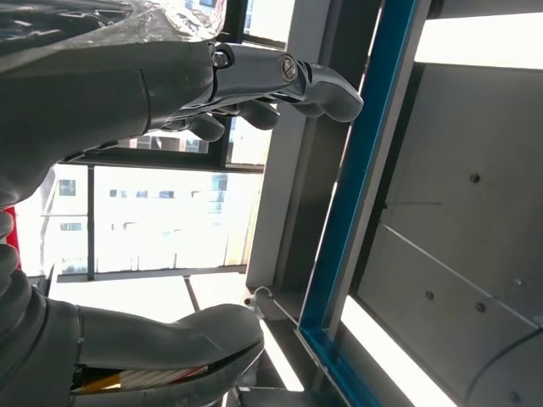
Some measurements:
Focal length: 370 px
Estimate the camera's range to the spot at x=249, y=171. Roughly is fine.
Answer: 369 centimeters
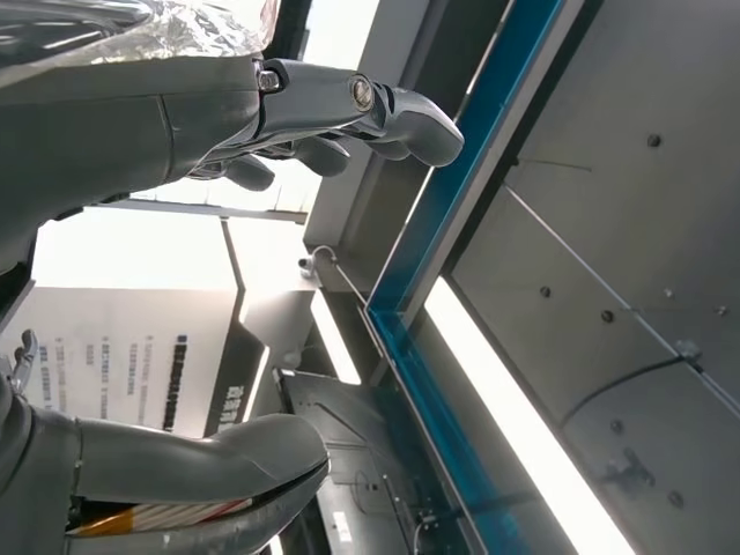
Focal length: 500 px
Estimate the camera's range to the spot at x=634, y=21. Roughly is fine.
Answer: 210 centimeters
